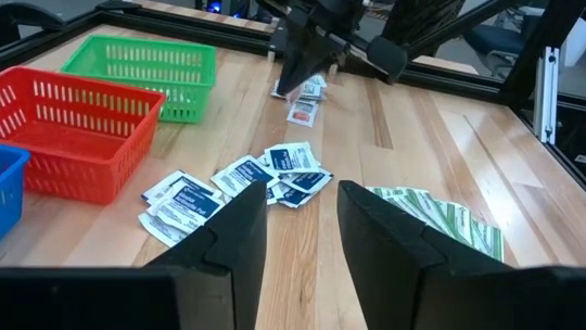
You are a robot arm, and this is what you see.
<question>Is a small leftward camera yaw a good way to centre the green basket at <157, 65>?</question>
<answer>yes</answer>
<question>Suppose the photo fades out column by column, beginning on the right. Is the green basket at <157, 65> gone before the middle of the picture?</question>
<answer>no</answer>
